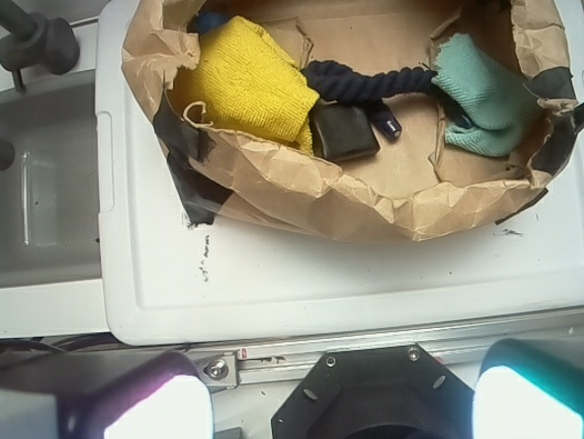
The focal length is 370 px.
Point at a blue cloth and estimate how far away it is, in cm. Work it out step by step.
Pixel: (482, 96)
Edge pixels: (437, 71), (522, 138)
Size in the image = √((522 - 437)² + (138 - 71)²) = 108 px
Physical size ≈ 7.9 cm
Depth = focal length × physical size / size in the image = 370 × 7.9 / 108 = 27.1 cm
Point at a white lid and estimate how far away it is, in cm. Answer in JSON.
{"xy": [360, 273], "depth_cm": 27.4}
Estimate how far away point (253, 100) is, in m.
0.246
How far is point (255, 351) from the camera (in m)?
0.274
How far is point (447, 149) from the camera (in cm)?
28.5
